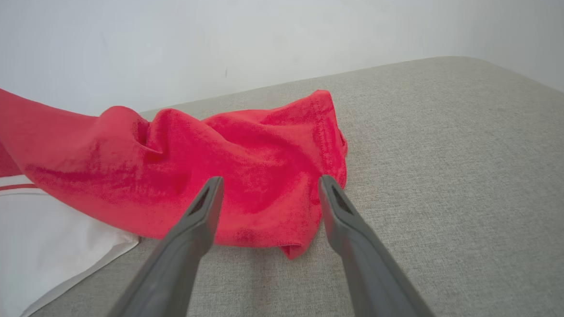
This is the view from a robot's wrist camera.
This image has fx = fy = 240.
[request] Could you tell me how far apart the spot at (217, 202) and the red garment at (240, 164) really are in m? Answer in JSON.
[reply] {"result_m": 0.098}
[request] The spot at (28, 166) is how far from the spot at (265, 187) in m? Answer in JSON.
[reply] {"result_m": 0.190}
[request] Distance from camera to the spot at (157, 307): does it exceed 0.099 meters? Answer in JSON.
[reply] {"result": false}
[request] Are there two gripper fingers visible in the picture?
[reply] Yes, two are visible.
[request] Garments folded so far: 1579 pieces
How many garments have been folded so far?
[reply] 1579 pieces
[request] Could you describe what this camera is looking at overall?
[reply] A rumpled piece of bright red fabric lies across a grey, textured surface, with some white material at the lower left. Two dark gripper fingers reach in from the bottom of the view. Behind the surface is a plain, pale background.
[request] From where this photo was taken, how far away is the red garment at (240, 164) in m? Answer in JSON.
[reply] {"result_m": 0.196}
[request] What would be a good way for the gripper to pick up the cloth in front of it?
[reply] Gently pinch a raised fold.
